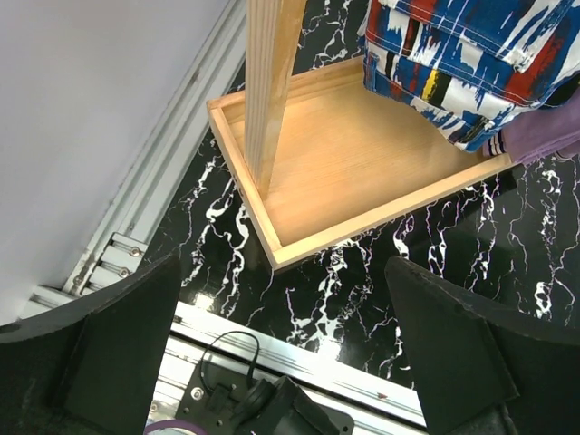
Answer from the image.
* **required lateral move for the purple cloth seen at 538,133:** Right
* **the wooden tray seen at 361,160 sideways distance from gripper:** Right: 0.10 m
* **gripper advance needed to reach the wooden tray seen at 361,160:** 0.32 m
* **the post seen at 275,20 distance (gripper tips):** 0.15 m
